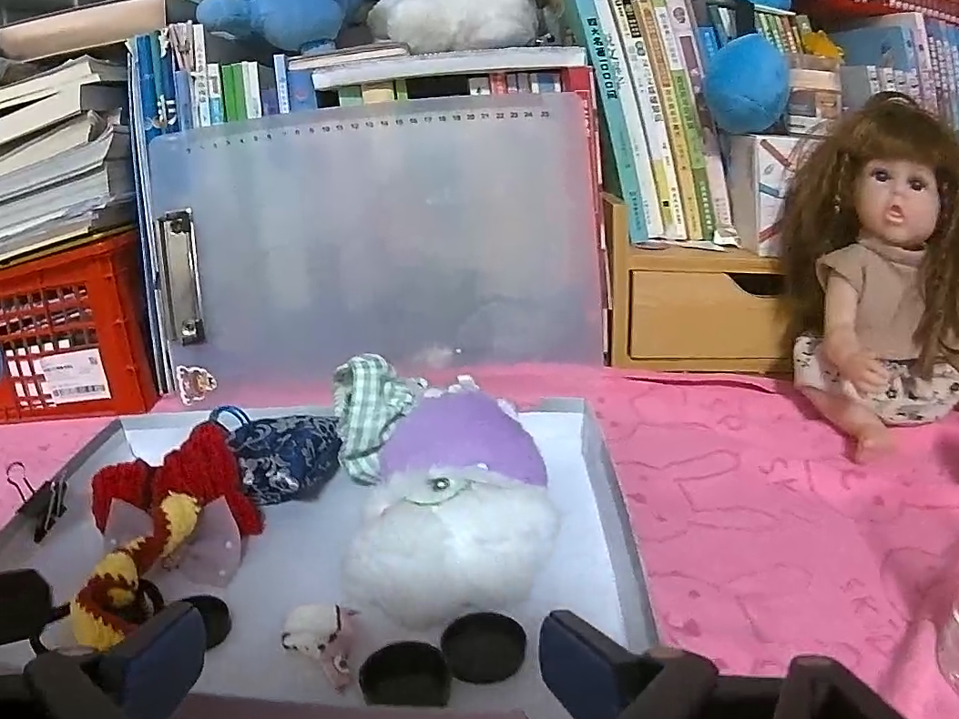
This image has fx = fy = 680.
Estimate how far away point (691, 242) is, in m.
0.510
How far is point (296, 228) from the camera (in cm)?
47.2
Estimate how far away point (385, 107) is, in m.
0.438
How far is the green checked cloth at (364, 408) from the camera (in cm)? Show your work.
True size ~ 5.5 cm
Opposite edges: (339, 459), (388, 362)
Size in pixels = sqrt((388 - 339)**2 + (459 - 362)**2) = 109 px
Distance from the camera = focal length * true size / size in pixels = 680 * 5.5 / 109 = 34.3 cm
